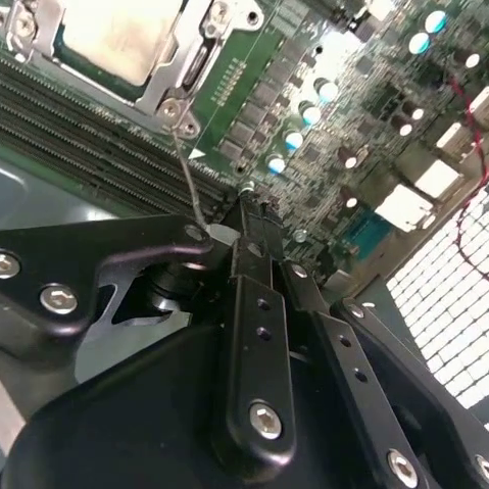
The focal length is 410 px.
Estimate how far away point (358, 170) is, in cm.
20.8
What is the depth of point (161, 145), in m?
0.201
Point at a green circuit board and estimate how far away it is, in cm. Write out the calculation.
Pixel: (374, 70)
Edge pixels: (251, 33), (430, 143)
Size in the image = √((430 - 251)² + (143 - 33)²) = 210 px
True size ≈ 9.8 cm
Distance from the camera = focal length × true size / size in the image = 410 × 9.8 / 210 = 19.1 cm
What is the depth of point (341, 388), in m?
0.077
